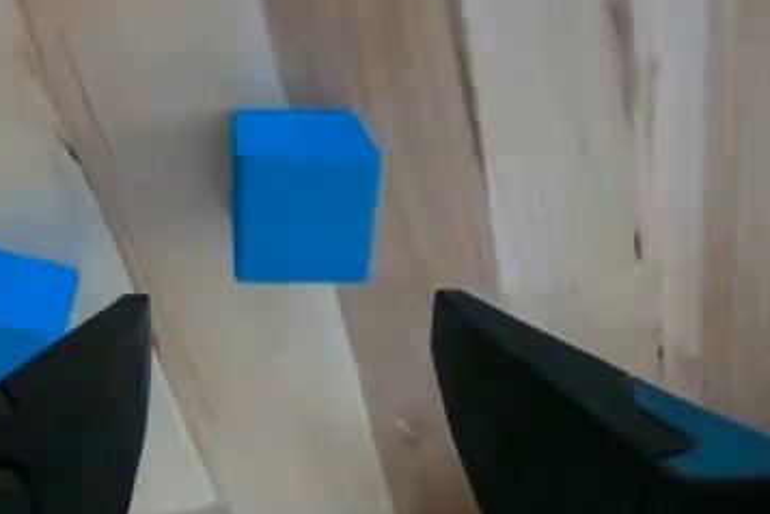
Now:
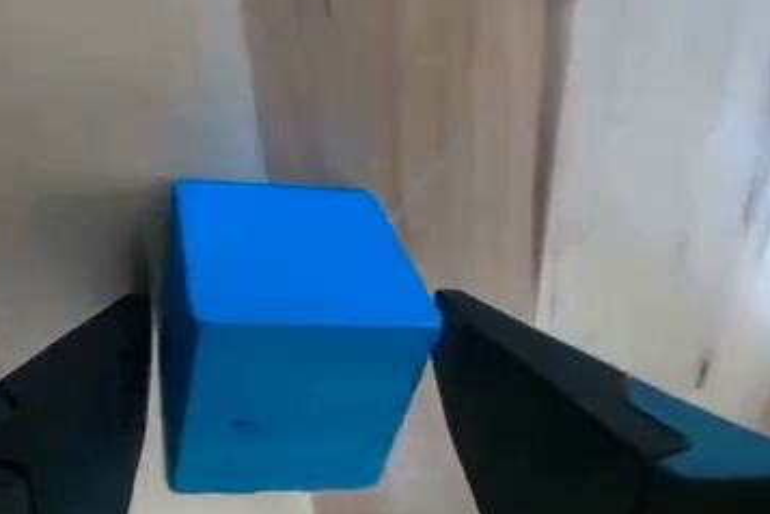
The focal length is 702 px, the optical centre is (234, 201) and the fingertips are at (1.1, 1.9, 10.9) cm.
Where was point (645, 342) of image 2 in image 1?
[583, 217]
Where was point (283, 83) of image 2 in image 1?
[289, 41]
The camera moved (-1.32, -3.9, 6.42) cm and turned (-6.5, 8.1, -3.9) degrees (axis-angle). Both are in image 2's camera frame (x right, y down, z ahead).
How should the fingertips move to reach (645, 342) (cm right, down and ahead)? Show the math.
Same point in image 1: (583, 217)
Lens distortion: small
Corrected for the turn = (583, 217) rotated by (6.5, -8.1, 3.9) degrees = (468, 158)
Shift in y = 158 − 342 = -184 px
Pixels from centre = 158 − 201 = -43 px
Depth = (focal length × move down − pixels from centre × move ahead) / shift = (702 × (-3.9) − (-43) × 6.42) / (-184) = (-2737.8 − (-276.06)) / (-184) = -2461.74 / (-184) = 13.4 cm
Right of the camera = (x − centre x) × depth / focal length = (645 − 234) × 13.4 / 702 = 7.8 cm
Down from the camera = (y − centre y) × depth / focal length = (342 − 201) × 13.4 / 702 = 2.7 cm
From the fingertips = (right, down, depth) − fingertips = (7.8, 2.7, 13.4) − (1.1, 1.9, 10.9) = (6.7, 0.8, 2.5) cm
Between the fingers? no
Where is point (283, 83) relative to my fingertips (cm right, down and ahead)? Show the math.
Same point in image 1: (289, 41)
Lens distortion: small
Corrected for the turn = (289, 41) rotated by (6.5, -8.1, 3.9) degrees = (204, -44)
Shift in y = -44 − 83 = -127 px
Pixels from centre = -44 − 201 = -245 px
Depth = (focal length × move down − pixels from centre × move ahead) / shift = (702 × (-3.9) − (-245) × 6.42) / (-127) = (-2737.8 − (-1572.9)) / (-127) = -1164.9 / (-127) = 9.2 cm
Right of the camera = (x − centre x) × depth / focal length = (283 − 234) × 9.2 / 702 = 0.6 cm
Down from the camera = (y − centre y) × depth / focal length = (83 − 201) × 9.2 / 702 = -1.5 cm
From the fingertips = (right, down, depth) − fingertips = (0.6, -1.5, 9.2) − (1.1, 1.9, 10.9) = (-0.5, -3.4, -1.7) cm
Between the fingers? no
